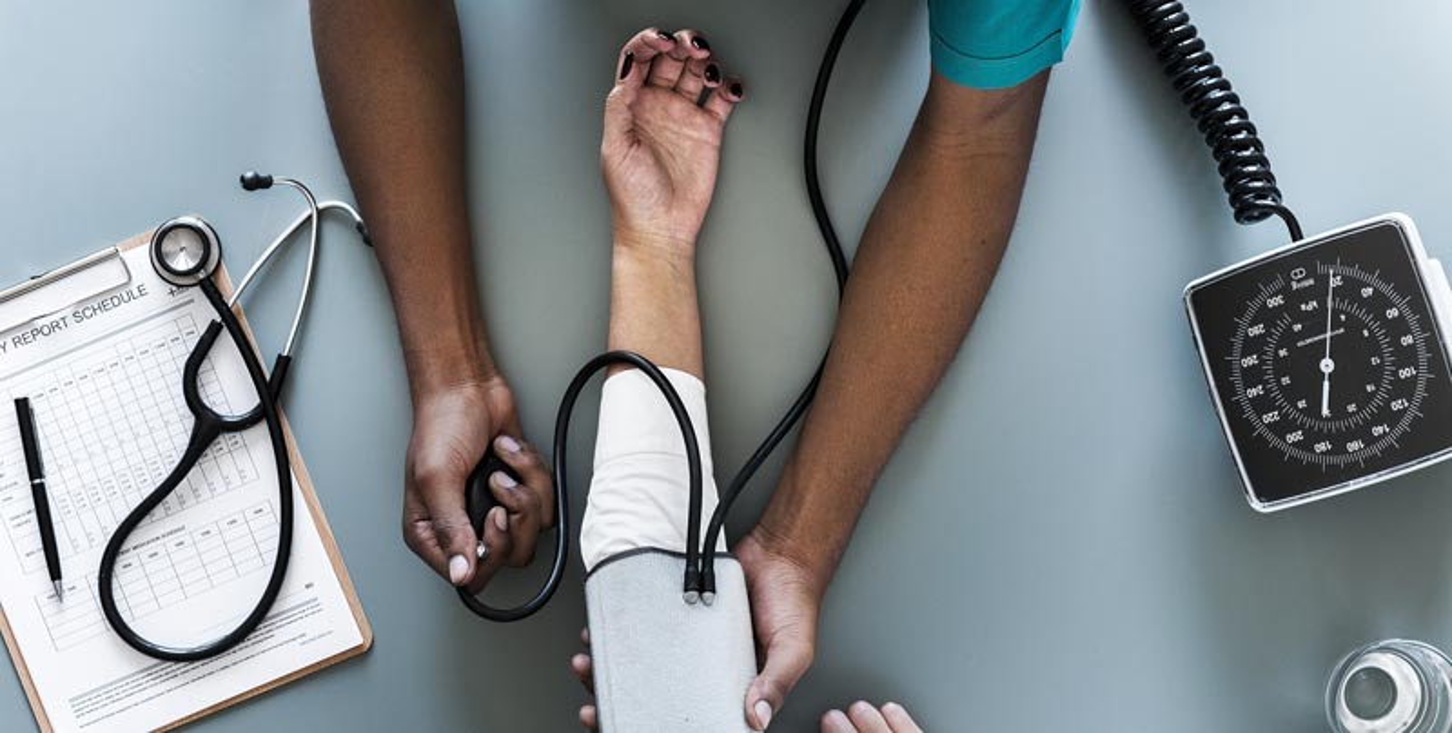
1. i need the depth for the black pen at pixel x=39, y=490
108.7 centimetres
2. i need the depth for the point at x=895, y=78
111.3 centimetres
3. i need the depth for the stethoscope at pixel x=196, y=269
109.4 centimetres
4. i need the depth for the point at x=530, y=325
111.0 centimetres
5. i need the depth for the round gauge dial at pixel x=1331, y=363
103.0 centimetres
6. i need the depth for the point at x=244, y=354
108.5 centimetres
